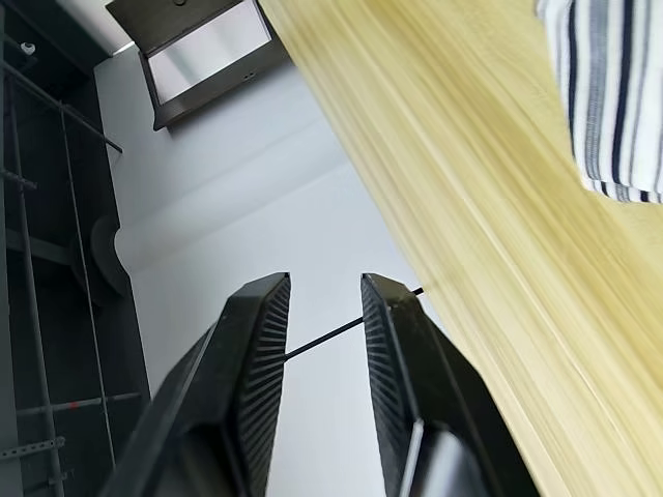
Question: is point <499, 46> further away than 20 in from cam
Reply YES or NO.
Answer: NO

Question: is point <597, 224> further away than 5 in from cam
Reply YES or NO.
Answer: YES

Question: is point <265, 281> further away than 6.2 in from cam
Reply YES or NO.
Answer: NO

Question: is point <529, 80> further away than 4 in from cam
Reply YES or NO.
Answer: YES

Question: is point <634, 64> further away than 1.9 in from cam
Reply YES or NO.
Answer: YES

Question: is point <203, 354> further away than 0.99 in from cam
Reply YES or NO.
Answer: YES

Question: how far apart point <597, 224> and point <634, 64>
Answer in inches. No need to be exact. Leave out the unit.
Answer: 4

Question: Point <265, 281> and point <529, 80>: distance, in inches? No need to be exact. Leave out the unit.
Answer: 9

